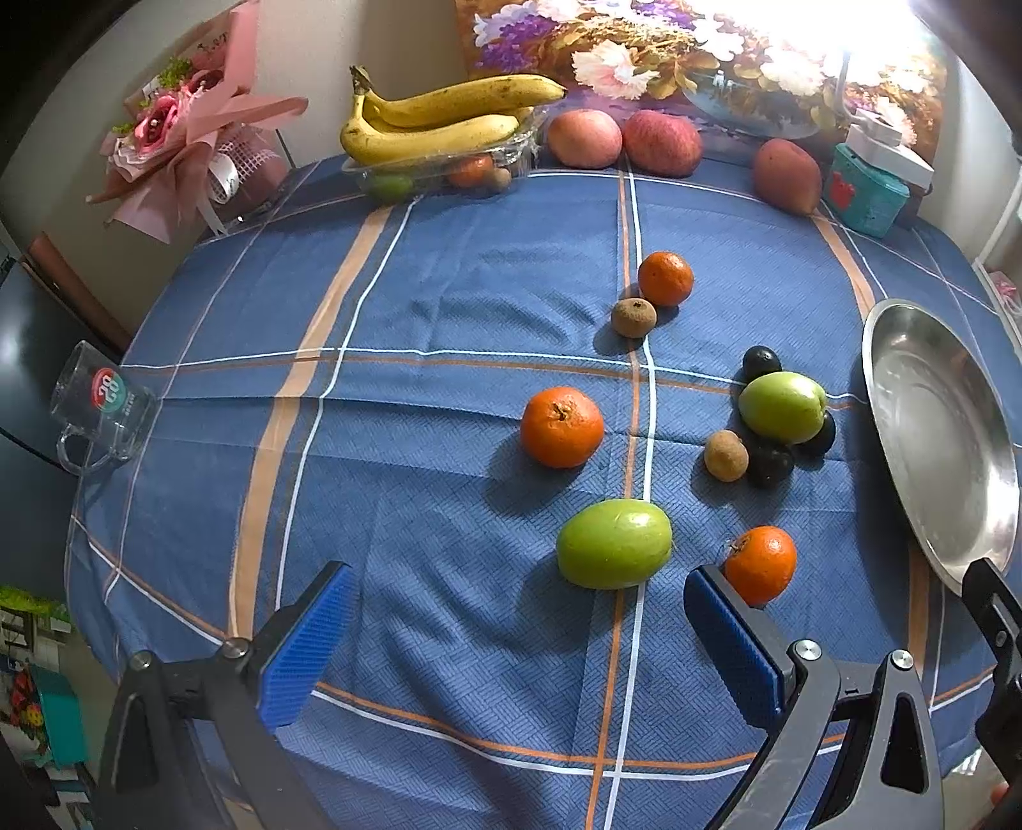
Jaw opening for the large orange at x=562, y=424? (Unit: millimetres) 38
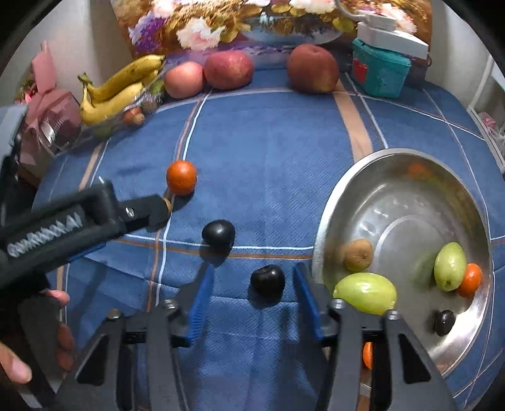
Jaw opening for the small dark fruit at x=267, y=280? (Unit: millimetres) 26
